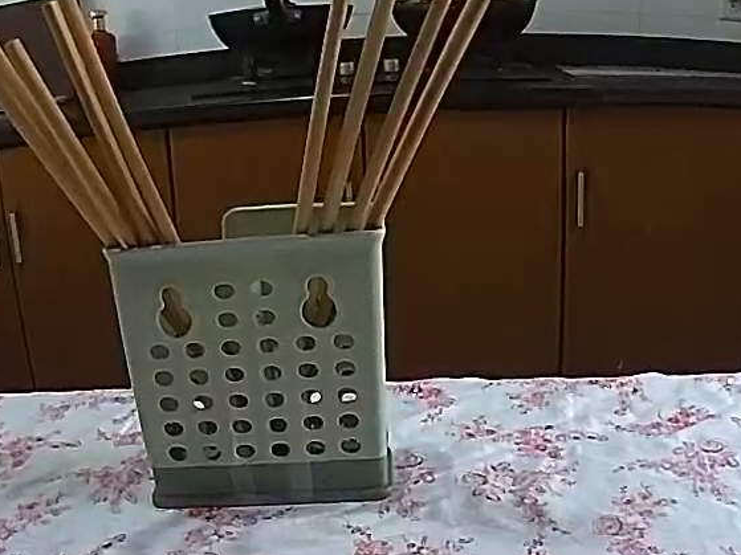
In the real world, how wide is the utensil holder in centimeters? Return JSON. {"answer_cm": 12.3}
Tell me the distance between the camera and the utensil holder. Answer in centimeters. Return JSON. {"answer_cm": 37.3}
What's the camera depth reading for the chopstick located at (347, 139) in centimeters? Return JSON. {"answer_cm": 33.0}
